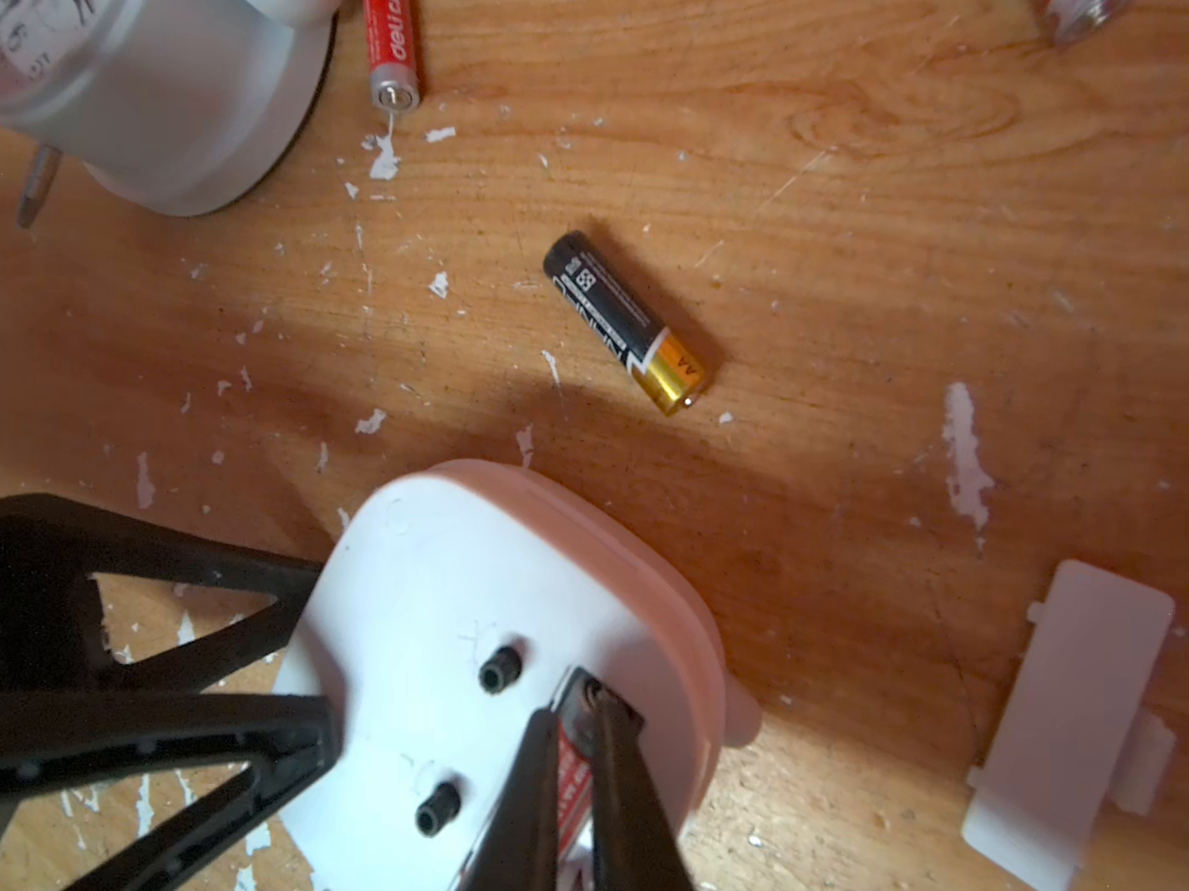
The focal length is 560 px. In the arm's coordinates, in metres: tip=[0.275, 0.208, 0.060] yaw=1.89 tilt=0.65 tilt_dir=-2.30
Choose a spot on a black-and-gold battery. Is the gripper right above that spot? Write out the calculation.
Black-and-gold battery: pixel (623, 320)
Going straight down, the gripper lands at: (582, 738)
Error right in the picture ≈ -0.001 m
Error up in the picture ≈ 0.075 m
Picture right, in the arm's axes = (cos(yaw), sin(yaw)) = (cos(1.89), sin(1.89)) = (-0.314, 0.949)
Picture up, in the arm's axes = (-sin(yaw), cos(yaw)) = (-0.949, -0.314)
Move = error right · picture right + error up · picture up = -0.001 · (-0.314, 0.949) + 0.075 · (-0.949, -0.314) = (-0.071, -0.024) m
Target = tip + move = (0.275, 0.208) + (-0.071, -0.024) = (0.204, 0.184) m
Length of the move = √((-0.071)² + (-0.024)²) = 0.075 m
Lined up (within 0.02 m)? 0.075 ≥ 0.02, so no
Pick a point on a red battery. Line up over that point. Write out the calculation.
Red battery: pixel (571, 783)
Going straight down, the gripper lands at: (582, 738)
Error right in the picture ≈ 0.001 m
Error up in the picture ≈ -0.003 m
Picture right, in the arm's axes = (cos(yaw), sin(yaw)) = (cos(1.89), sin(1.89)) = (-0.314, 0.949)
Picture up, in the arm's axes = (-sin(yaw), cos(yaw)) = (-0.949, -0.314)
Move = error right · picture right + error up · picture up = 0.001 · (-0.314, 0.949) + (-0.003) · (-0.949, -0.314) = (0.003, 0.002) m
Target = tip + move = (0.275, 0.208) + (0.003, 0.002) = (0.278, 0.210) m
Length of the move = √(0.003² + 0.002²) = 0.004 m
Lined up to begin with (within 0.02 m)? 0.004 < 0.02, so yes
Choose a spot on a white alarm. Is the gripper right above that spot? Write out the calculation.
White alarm: pixel (454, 589)
Going straight down, the gripper lands at: (582, 738)
Error right in the picture ≈ -0.028 m
Error up in the picture ≈ 0.020 m
Picture right, in the arm's axes = (cos(yaw), sin(yaw)) = (cos(1.89), sin(1.89)) = (-0.314, 0.949)
Picture up, in the arm's axes = (-sin(yaw), cos(yaw)) = (-0.949, -0.314)
Move = error right · picture right + error up · picture up = -0.028 · (-0.314, 0.949) + 0.020 · (-0.949, -0.314) = (-0.010, -0.033) m
Target = tip + move = (0.275, 0.208) + (-0.010, -0.033) = (0.265, 0.175) m
Length of the move = √((-0.010)² + (-0.033)²) = 0.034 m
Lined up (within 0.02 m)? 0.034 ≥ 0.02, so no
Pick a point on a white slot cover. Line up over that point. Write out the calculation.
White slot cover: pixel (1070, 736)
Going straight down, the gripper lands at: (582, 738)
Error right in the picture ≈ 0.084 m
Error up in the picture ≈ -0.005 m
Picture right, in the arm's axes = (cos(yaw), sin(yaw)) = (cos(1.89), sin(1.89)) = (-0.314, 0.949)
Picture up, in the arm's axes = (-sin(yaw), cos(yaw)) = (-0.949, -0.314)
Move = error right · picture right + error up · picture up = 0.084 · (-0.314, 0.949) + (-0.005) · (-0.949, -0.314) = (-0.022, 0.081) m
Target = tip + move = (0.275, 0.208) + (-0.022, 0.081) = (0.253, 0.289) m
Length of the move = √((-0.022)² + 0.081²) = 0.084 m
Lined up to begin with (within 0.02 m)? 0.084 ≥ 0.02, so no
